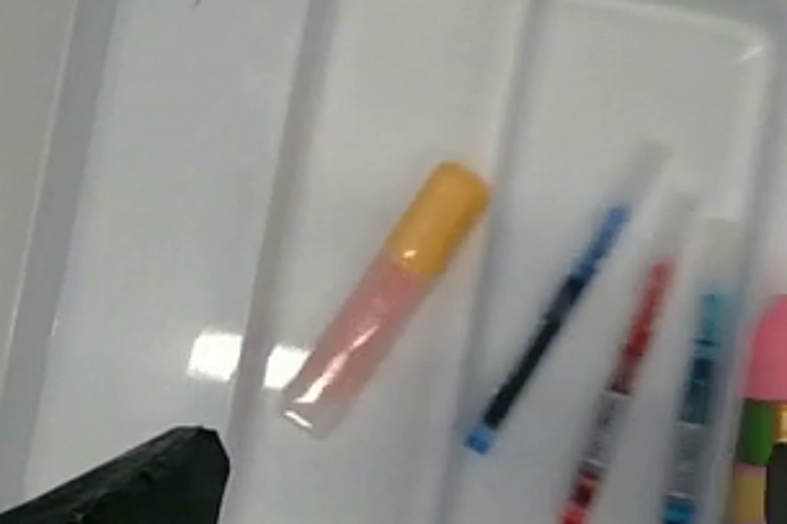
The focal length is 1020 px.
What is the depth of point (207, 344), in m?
0.397
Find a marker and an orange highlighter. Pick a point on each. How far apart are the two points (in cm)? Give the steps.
Marker: at (646, 161), depth ~ 41.1 cm
Orange highlighter: at (452, 200), depth ~ 39.7 cm
Gap in the image plane ~ 7.9 cm
Depth gap = 41.1 - 39.7 = 1.4 cm
Total distance = sqrt(gap in the image plane**2 + depth gap**2) = sqrt(7.9**2 + 1.4**2) = 8.0 cm
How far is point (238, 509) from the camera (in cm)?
39.8
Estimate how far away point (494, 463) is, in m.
0.406
